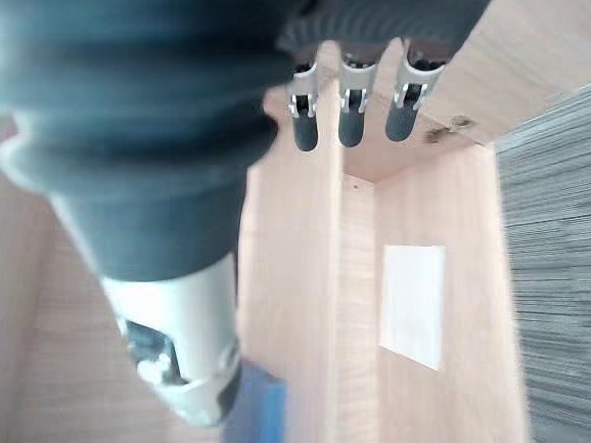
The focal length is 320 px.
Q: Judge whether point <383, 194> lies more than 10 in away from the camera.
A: yes
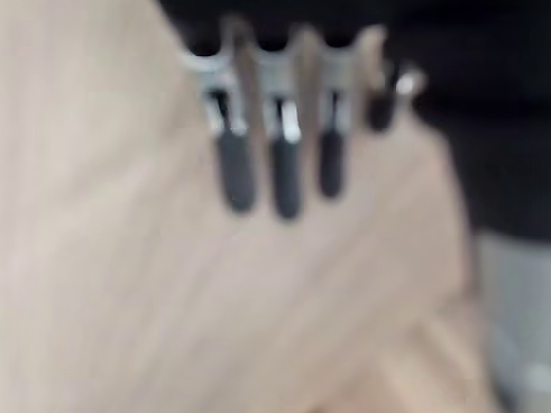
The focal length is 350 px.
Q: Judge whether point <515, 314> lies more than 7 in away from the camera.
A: no
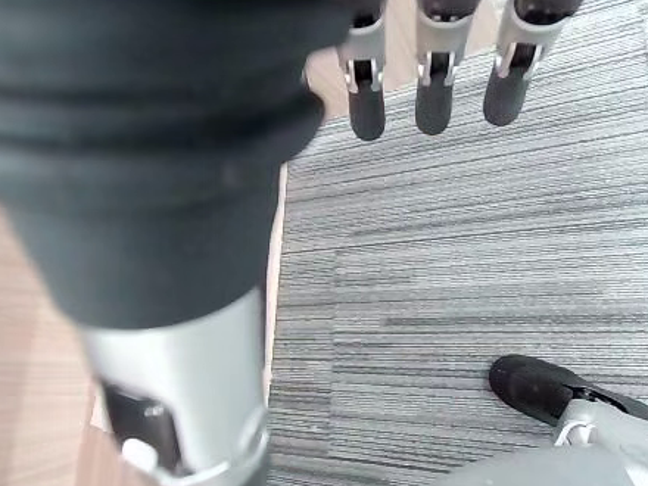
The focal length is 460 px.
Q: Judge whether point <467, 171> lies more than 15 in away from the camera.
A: yes
